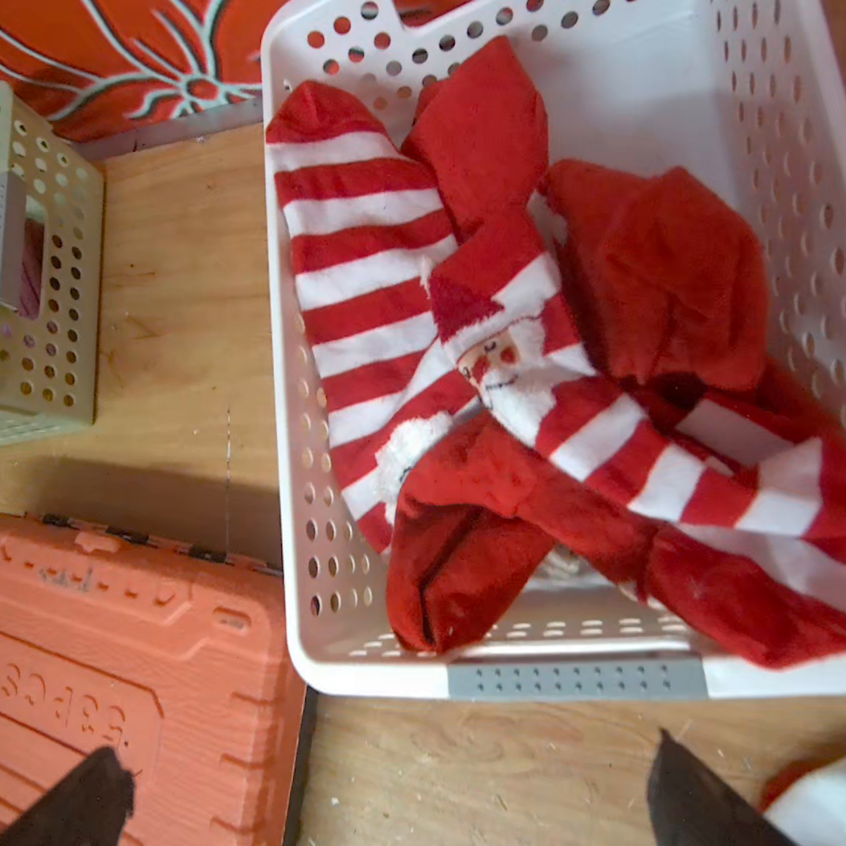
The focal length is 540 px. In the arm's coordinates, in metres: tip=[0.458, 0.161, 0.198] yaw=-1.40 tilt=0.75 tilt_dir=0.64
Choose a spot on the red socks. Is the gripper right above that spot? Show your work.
Red socks: at (636, 289)
Where the gripper would land: (503, 683)
Error right in the image: about 0.050 m
Error up in the image: about 0.120 m
Image right, in the arm's axes = (cos(yaw), sin(yaw)) = (cos(-1.40), sin(-1.40)) = (0.170, -0.985)
Image up, in the arm's axes = (-sin(yaw), cos(yaw)) = (0.985, 0.170)
Move = error right * image right + error up * image up = 0.050 * (0.170, -0.985) + 0.120 * (0.985, 0.170) = (0.127, -0.029) m
Target = tip + move = (0.458, 0.161) + (0.127, -0.029) = (0.585, 0.132) m
Distance to move = sqrt(0.127^2 + (-0.029)^2) = 0.130 m
Lined up (within 0.02 m)? 0.130 >= 0.02, so no
